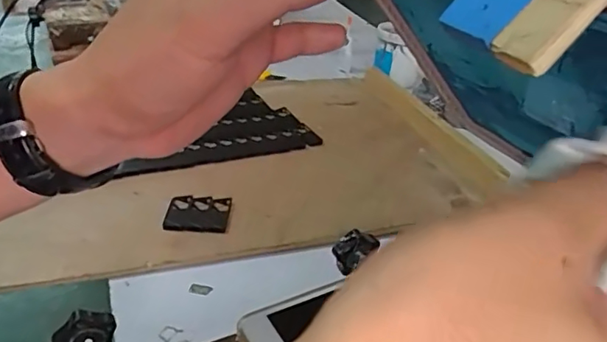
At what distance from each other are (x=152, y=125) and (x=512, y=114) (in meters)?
0.17

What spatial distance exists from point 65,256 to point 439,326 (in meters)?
0.41

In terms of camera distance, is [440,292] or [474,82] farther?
[474,82]

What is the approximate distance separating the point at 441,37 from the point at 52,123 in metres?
0.18

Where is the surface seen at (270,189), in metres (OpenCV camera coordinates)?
(-0.035, 0.020, 0.586)

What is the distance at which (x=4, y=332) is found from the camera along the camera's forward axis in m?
1.24

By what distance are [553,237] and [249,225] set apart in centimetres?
41.0

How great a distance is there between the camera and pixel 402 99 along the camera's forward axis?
2.639ft

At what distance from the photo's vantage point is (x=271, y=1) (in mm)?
203

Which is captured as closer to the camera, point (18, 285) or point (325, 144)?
point (18, 285)

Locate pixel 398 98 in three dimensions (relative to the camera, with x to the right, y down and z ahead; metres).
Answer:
(0.141, -0.108, 0.808)

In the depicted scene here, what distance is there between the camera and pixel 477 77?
266 millimetres

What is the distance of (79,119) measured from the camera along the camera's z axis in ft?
0.76

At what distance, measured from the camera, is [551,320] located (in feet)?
0.45

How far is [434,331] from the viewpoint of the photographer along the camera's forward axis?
136mm

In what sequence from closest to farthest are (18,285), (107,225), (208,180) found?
(18,285) < (107,225) < (208,180)

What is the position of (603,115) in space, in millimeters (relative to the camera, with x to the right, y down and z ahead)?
(109, -20, 197)

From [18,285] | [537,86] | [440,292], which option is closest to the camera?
[440,292]

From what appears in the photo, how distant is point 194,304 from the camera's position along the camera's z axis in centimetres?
44.8

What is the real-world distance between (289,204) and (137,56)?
0.36 metres

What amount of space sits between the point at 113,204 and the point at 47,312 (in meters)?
0.95

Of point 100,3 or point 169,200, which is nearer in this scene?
point 169,200

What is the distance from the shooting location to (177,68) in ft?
0.69
